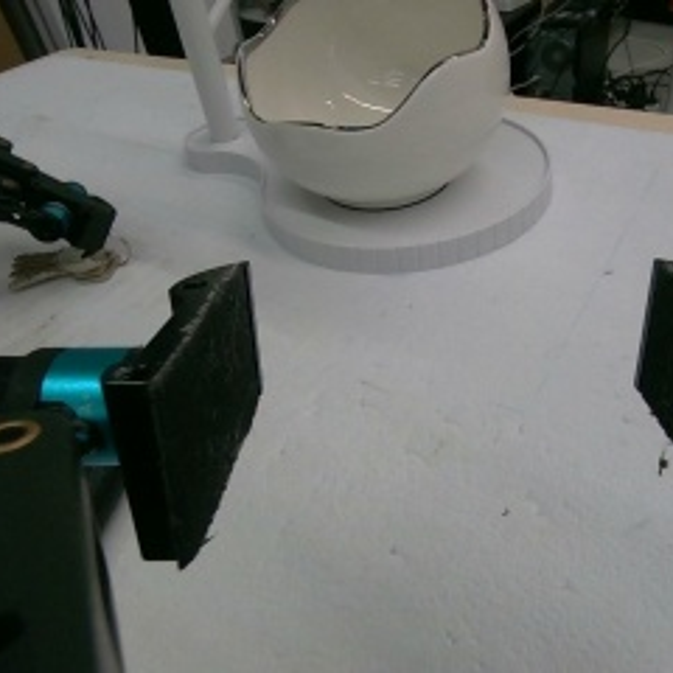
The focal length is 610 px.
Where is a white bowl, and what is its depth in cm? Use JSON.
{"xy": [374, 77], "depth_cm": 34.6}
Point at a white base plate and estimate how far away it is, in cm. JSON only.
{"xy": [438, 231], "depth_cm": 30.1}
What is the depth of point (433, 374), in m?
0.25
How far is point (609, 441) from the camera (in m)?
0.21
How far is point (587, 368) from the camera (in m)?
0.24
